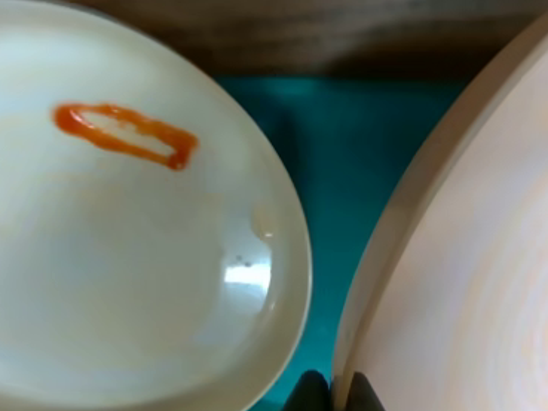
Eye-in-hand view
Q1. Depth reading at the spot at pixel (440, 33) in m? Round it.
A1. 0.19 meters

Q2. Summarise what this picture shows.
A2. A shiny off-white plate with an orange-red smear sits beside a pale round object, with a teal surface between them, a brown surface at the top and dark gripper tips at the bottom edge.

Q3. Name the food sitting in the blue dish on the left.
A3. The dish on the left is off-white, not blue, and it holds only a smear of something orange-red.

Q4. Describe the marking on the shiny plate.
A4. an orange-red looped smear

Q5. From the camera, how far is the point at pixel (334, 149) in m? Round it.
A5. 0.20 meters

